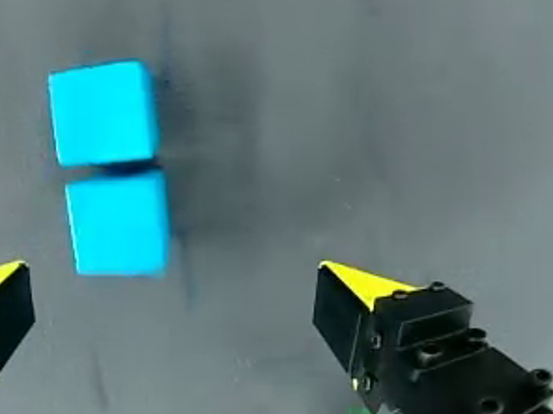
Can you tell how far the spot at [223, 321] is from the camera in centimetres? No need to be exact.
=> 16 cm
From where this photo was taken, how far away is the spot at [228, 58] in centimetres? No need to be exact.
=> 14 cm
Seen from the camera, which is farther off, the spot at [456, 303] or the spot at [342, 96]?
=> The spot at [342, 96]
